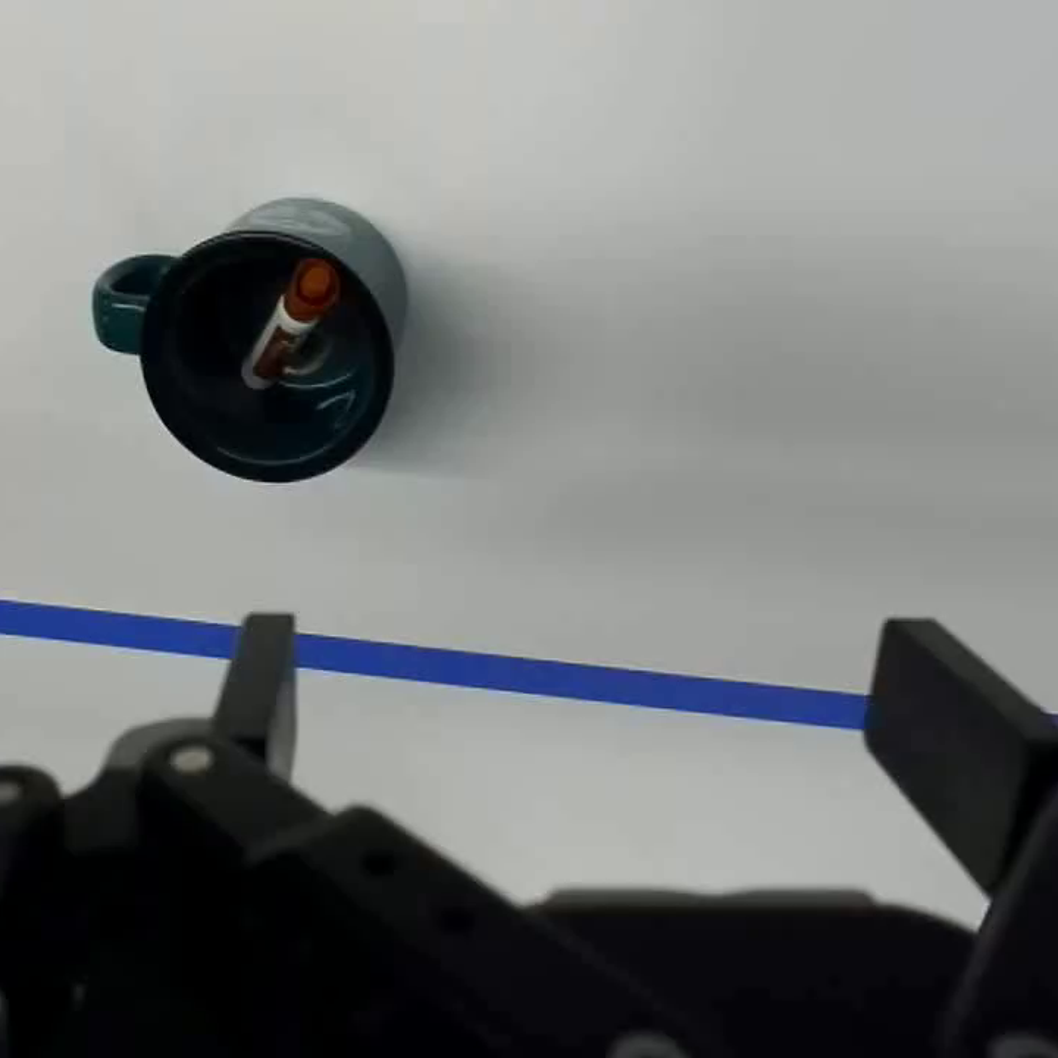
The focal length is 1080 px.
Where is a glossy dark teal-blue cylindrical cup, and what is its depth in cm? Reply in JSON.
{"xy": [207, 403], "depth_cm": 45.3}
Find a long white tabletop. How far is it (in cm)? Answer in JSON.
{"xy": [681, 544], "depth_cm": 54.4}
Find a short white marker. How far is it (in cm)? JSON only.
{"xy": [282, 337], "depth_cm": 42.6}
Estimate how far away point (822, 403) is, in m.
0.498
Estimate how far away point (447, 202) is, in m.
0.476
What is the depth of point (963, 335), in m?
0.475
